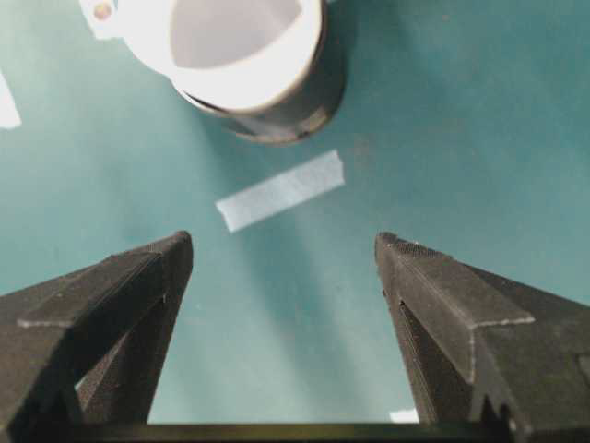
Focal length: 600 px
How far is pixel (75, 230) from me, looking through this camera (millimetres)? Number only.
336
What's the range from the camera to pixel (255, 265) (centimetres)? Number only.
32.2
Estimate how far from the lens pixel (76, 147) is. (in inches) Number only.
13.1
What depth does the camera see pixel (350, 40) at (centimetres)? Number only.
30.5
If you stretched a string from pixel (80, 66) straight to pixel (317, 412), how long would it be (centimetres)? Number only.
22.8
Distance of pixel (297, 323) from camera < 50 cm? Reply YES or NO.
YES.
